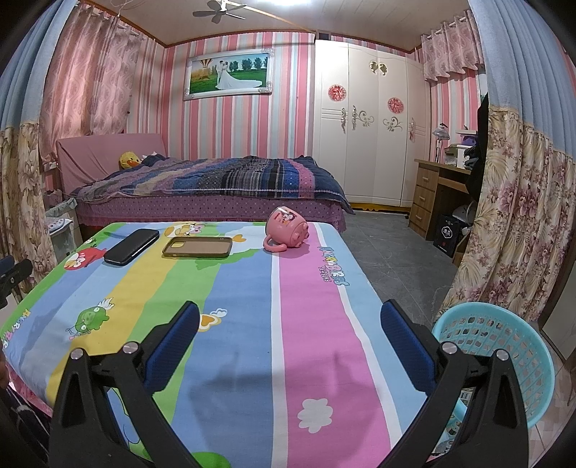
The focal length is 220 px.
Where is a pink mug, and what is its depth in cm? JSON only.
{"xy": [287, 231], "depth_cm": 45.4}
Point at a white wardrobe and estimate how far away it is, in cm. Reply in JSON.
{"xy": [367, 126], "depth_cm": 230.8}
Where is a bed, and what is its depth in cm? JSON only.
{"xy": [215, 187], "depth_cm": 120.7}
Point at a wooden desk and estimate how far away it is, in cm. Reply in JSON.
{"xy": [436, 190], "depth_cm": 168.2}
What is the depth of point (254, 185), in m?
1.190
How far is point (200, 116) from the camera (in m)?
2.770
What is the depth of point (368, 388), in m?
0.178
